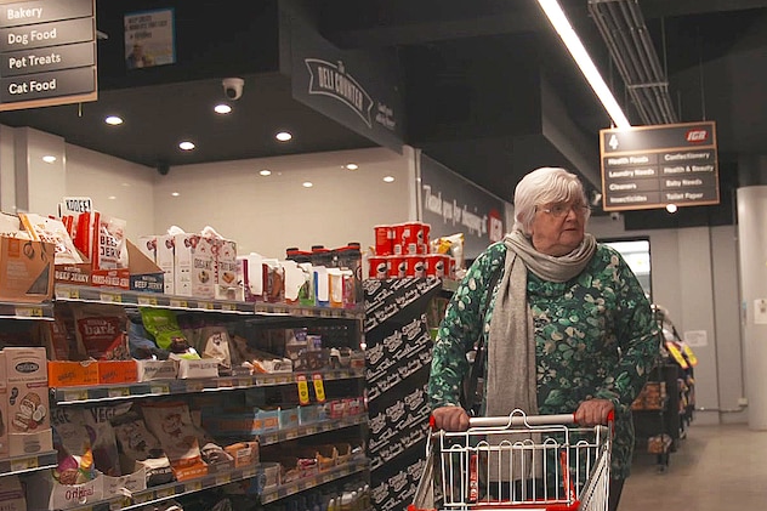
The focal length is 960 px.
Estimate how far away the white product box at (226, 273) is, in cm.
362.3
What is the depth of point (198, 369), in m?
3.354
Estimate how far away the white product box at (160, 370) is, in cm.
313.9
